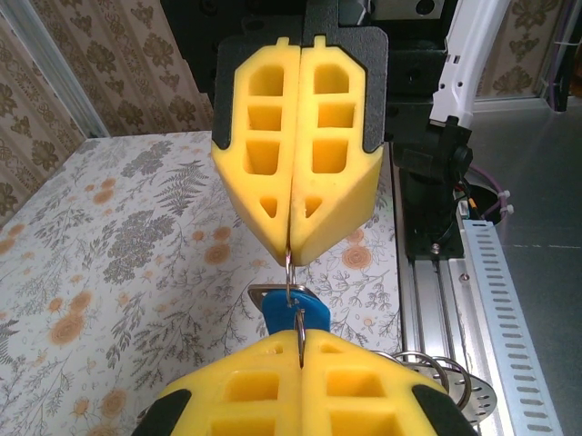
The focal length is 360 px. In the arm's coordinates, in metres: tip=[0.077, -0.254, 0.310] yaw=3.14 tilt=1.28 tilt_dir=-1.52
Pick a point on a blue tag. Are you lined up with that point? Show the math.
Blue tag: at (279, 315)
Going straight down, the gripper lands: below the image
Error right in the image ≈ -0.008 m
Error up in the image ≈ 0.016 m
Image right, in the arm's axes = (cos(yaw), sin(yaw)) = (cos(3.14), sin(3.14)) = (-1.000, 0.002)
Image up, in the arm's axes = (-sin(yaw), cos(yaw)) = (-0.002, -1.000)
Move = error right * image right + error up * image up = -0.008 * (-1.000, 0.002) + 0.016 * (-0.002, -1.000) = (0.008, -0.016) m
New position = tip + move = (0.077, -0.254) + (0.008, -0.016) = (0.085, -0.270) m
Distance to move = sqrt(0.008^2 + (-0.016)^2) = 0.018 m
Lined up (within 0.02 m)? 0.018 < 0.02, so yes
